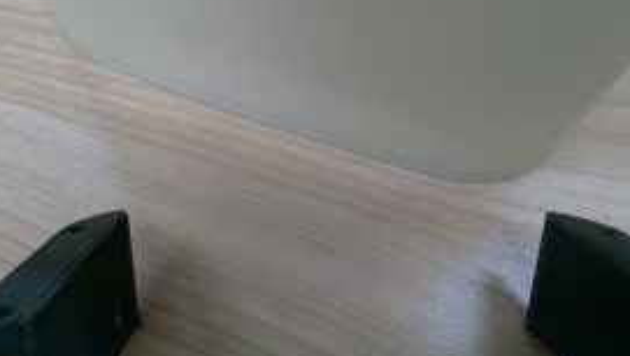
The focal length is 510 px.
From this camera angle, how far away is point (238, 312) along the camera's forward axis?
10.0 cm

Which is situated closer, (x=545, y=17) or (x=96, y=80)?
(x=545, y=17)

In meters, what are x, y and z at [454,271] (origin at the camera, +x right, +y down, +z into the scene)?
(0.029, 0.020, 0.107)

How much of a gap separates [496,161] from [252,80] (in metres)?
0.056

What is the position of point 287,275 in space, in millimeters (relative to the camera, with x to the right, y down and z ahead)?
(-6, 20, 105)

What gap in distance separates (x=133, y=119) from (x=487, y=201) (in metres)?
0.087

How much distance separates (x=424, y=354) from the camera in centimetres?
9.7

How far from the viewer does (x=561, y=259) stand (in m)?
0.083

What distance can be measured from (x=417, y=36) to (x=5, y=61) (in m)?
0.111

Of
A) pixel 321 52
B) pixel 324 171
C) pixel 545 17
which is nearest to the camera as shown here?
pixel 545 17

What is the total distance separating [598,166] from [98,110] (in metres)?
0.122

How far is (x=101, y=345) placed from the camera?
7.3cm

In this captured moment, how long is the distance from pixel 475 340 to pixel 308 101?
0.060m

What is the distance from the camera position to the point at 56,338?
0.199 ft

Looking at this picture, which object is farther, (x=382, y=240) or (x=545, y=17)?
(x=382, y=240)

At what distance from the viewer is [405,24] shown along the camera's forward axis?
8.6 cm

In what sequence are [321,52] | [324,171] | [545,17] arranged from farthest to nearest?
1. [324,171]
2. [321,52]
3. [545,17]

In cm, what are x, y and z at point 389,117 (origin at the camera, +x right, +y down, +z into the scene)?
(1.5, -1.3, 10.8)

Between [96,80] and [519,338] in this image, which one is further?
[96,80]

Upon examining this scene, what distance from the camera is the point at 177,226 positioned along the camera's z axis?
0.110 meters

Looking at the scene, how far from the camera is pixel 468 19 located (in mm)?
82

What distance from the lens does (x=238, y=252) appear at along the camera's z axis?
0.351 ft

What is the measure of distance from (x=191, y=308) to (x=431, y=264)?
5.1 centimetres
